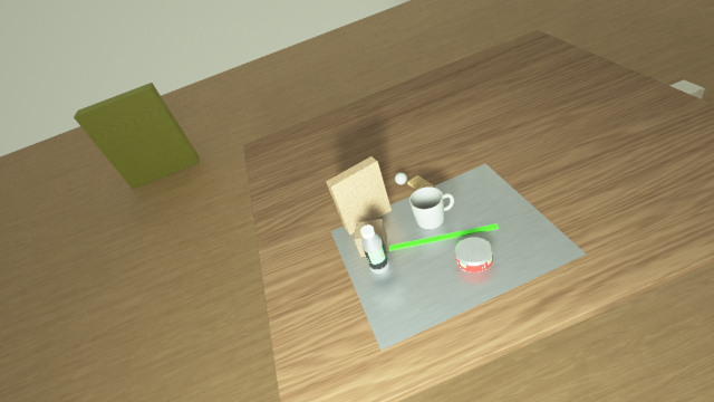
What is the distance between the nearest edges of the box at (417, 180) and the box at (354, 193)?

9.8 cm.

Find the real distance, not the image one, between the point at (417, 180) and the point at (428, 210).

20.7 cm.

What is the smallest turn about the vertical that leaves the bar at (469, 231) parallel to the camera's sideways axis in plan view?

2°.

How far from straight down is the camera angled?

50°.

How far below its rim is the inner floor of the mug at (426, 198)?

7.4 cm.

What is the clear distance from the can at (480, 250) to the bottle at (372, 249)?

16.3 cm.

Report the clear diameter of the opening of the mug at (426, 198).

8.0 cm.

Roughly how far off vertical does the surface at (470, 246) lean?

90°.

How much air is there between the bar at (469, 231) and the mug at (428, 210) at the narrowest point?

3.2 cm.

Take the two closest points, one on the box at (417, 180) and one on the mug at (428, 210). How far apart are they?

5.7 cm.

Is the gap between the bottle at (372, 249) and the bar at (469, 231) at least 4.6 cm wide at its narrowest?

No.

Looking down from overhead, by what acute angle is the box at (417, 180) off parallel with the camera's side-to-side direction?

56°.

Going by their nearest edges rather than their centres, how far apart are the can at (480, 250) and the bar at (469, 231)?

3.6 cm.

